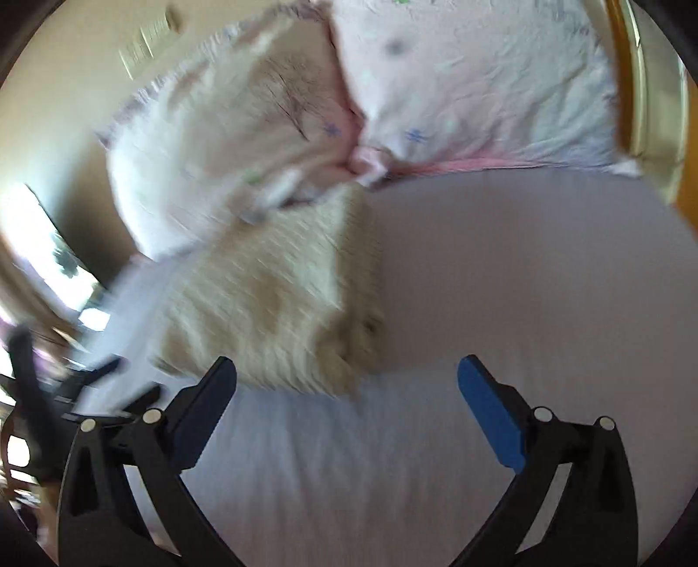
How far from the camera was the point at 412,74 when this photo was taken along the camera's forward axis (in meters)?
0.26

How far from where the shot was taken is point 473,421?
5.80 inches

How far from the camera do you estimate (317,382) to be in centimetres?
14.8

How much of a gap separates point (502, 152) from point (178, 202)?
543 mm

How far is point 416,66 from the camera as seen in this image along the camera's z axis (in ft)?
0.81

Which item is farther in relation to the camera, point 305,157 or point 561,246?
point 305,157

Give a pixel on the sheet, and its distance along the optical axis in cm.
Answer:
[523, 271], 20.9 cm

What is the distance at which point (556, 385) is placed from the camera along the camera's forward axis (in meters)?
0.14

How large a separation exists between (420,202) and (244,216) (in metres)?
0.29

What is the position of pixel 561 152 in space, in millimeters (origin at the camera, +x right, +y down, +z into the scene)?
(313, -205, 269)

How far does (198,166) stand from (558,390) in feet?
1.74

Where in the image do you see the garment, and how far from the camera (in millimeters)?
(271, 297), 199 millimeters

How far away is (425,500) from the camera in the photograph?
0.12 meters

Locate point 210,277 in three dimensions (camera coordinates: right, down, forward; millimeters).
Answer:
(-147, -13, 249)

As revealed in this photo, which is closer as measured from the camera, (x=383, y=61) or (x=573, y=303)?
(x=573, y=303)

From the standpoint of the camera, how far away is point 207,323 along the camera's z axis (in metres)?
0.20

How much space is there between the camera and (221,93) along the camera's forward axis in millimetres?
286

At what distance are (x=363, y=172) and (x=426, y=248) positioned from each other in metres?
0.19

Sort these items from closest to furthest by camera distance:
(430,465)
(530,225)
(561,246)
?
1. (430,465)
2. (561,246)
3. (530,225)
